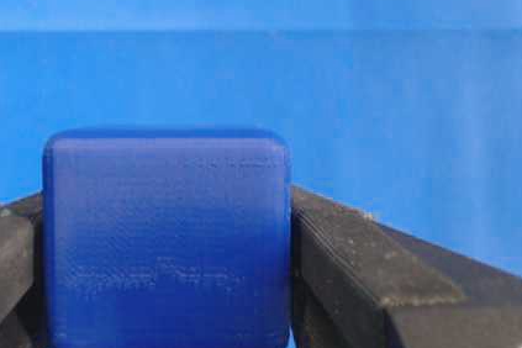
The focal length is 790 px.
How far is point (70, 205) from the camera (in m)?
0.120
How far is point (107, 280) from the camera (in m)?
0.119
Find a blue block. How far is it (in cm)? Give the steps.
Location: (168, 243)
Opposite edges: (43, 246), (289, 246)
Size in the image = 289 − 43 = 246 px
Real size ≈ 3.8 cm
Depth = focal length × real size ÷ size in the image = 790 × 3.8 ÷ 246 = 12.2 cm
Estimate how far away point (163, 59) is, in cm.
35.7
